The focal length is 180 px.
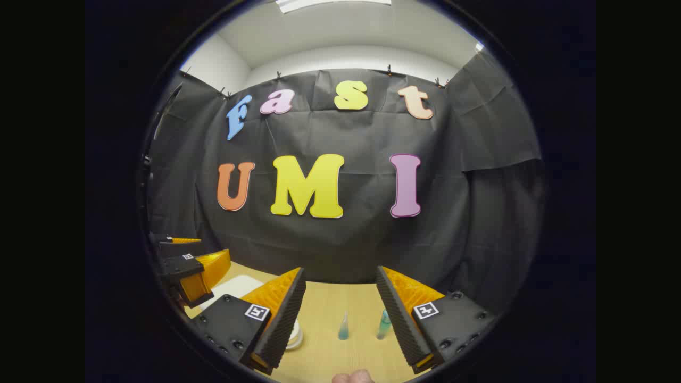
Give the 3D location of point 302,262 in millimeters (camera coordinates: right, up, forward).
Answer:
(-191, -377, 742)

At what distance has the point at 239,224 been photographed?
0.820 m

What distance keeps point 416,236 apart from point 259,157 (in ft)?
3.188

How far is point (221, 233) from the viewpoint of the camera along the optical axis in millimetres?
830

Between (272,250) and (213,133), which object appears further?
(213,133)

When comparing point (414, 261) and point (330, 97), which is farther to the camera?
point (330, 97)

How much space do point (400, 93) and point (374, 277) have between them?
123.7 centimetres

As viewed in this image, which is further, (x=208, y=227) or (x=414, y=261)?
(x=208, y=227)

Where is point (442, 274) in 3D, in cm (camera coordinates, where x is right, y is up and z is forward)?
(56.6, -50.6, 70.7)

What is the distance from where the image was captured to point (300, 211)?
774 millimetres

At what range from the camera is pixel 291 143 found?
2.750 ft

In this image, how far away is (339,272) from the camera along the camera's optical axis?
28.52 inches

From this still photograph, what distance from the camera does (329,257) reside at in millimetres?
731

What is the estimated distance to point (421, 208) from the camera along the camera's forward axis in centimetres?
74.0

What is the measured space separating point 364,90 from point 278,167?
0.764m

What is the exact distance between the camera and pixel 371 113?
2.756 ft

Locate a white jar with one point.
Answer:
(294, 336)

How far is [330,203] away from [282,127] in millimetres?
579
